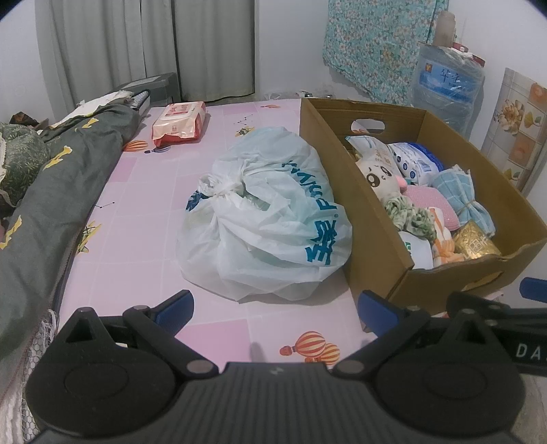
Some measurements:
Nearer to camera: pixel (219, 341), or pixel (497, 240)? pixel (219, 341)
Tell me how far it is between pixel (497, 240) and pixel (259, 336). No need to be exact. 0.39 m
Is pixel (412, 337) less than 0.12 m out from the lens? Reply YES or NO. YES
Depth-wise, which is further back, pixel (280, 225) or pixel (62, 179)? pixel (62, 179)
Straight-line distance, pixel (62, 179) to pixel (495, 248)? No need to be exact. 0.72 m
